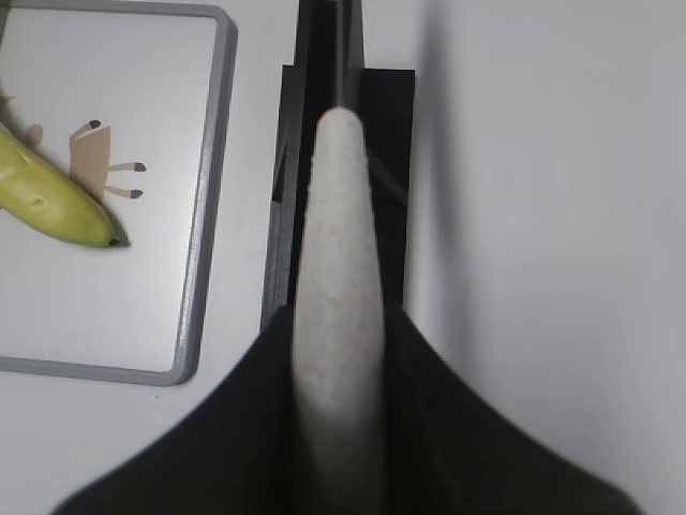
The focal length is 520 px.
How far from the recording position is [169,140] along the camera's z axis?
30.6 cm

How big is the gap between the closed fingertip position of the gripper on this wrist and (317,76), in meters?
0.106

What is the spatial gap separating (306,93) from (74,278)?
7.64 inches

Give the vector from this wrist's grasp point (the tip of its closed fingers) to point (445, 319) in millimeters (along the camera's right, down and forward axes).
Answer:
(57, 20, 170)

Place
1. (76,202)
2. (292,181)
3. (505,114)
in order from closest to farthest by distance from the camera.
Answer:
(292,181) → (76,202) → (505,114)

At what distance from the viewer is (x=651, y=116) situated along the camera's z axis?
29.9cm

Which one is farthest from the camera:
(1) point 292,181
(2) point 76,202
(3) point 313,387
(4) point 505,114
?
(4) point 505,114

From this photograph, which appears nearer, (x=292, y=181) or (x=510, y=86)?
(x=292, y=181)

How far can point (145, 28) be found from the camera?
1.033 ft

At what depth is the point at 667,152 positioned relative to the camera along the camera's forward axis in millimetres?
296

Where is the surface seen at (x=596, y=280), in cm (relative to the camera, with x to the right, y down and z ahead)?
(13.7, 2.3, 28.9)

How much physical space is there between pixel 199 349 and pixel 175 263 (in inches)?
1.98

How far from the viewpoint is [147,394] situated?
295 millimetres

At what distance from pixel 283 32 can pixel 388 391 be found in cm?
27.0

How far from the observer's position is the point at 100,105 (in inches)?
12.22

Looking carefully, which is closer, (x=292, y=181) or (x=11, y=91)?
(x=292, y=181)

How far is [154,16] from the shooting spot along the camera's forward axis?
12.42 inches

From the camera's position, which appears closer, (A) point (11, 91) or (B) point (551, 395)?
(B) point (551, 395)

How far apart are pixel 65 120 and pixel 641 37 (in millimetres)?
337

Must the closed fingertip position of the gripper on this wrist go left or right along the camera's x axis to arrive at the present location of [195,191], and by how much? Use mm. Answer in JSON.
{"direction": "left", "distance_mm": 84}

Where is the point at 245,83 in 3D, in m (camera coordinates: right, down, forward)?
(-0.059, -0.092, 0.314)

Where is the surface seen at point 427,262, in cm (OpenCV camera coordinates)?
(4.6, 1.4, 29.6)

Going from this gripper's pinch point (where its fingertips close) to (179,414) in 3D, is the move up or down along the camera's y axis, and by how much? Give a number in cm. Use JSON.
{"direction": "down", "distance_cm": 7.2}

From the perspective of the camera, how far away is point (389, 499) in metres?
0.088

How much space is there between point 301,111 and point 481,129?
15.5cm

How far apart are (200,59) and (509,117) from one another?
0.600 ft

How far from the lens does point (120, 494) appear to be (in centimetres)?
5.8
